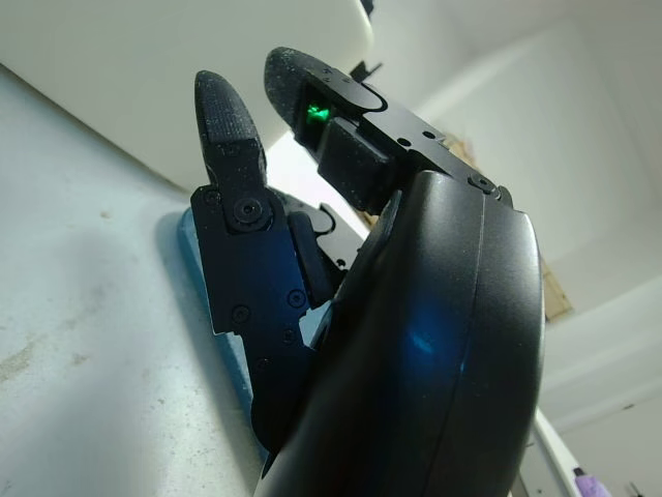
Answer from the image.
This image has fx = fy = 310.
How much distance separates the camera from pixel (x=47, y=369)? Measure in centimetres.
I'd say 12.2 centimetres.
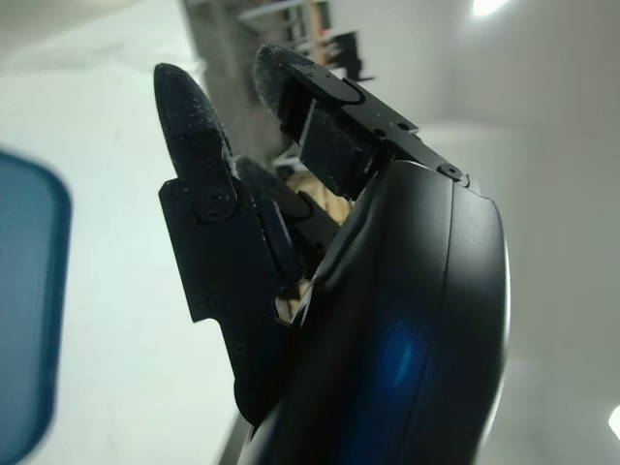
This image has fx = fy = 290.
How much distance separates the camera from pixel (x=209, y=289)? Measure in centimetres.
I'd say 7.2 centimetres.
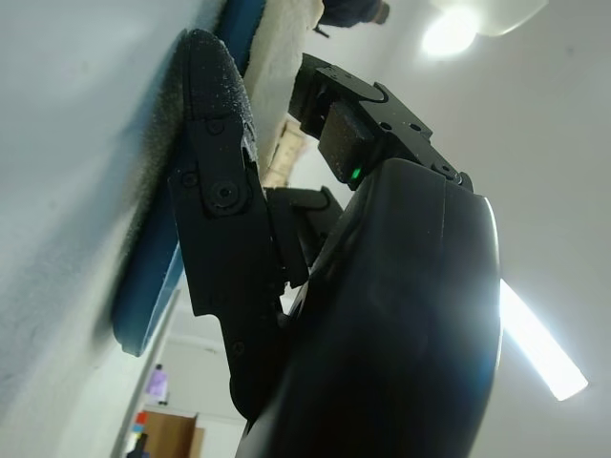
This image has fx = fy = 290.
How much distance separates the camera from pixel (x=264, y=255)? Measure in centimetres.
I'd say 7.1 centimetres.
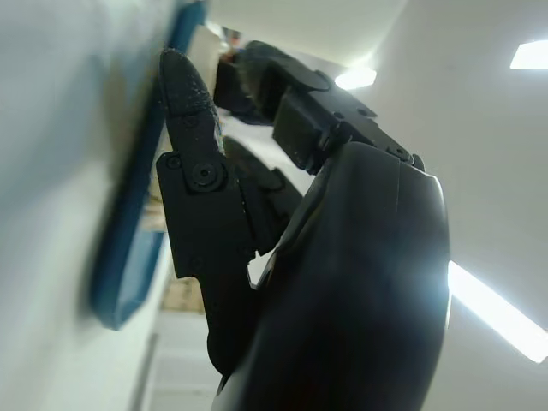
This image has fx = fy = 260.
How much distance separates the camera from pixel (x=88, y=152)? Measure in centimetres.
I'd say 10.1 centimetres.
